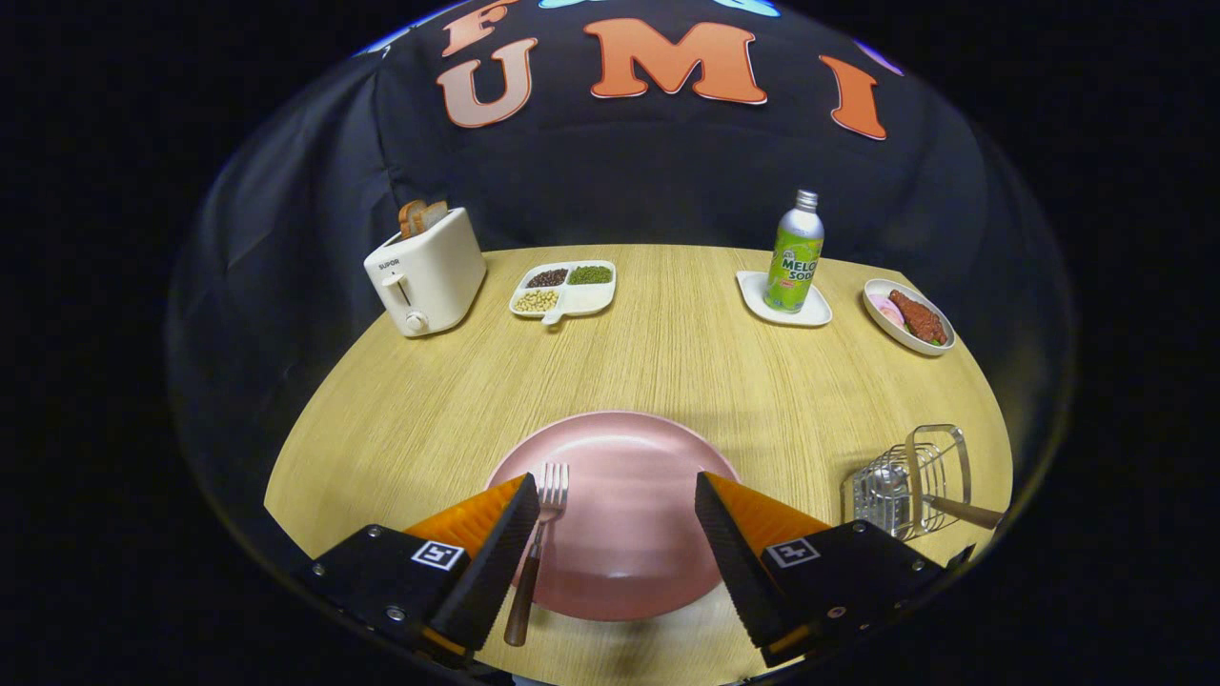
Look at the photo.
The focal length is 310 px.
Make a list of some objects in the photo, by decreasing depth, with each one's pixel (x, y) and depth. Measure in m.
- white divided dish: [584, 299], 0.444 m
- white divided dish: [816, 311], 0.396 m
- white toaster: [426, 283], 0.371 m
- green soda bottle: [797, 252], 0.322 m
- pink plate: [629, 542], 0.198 m

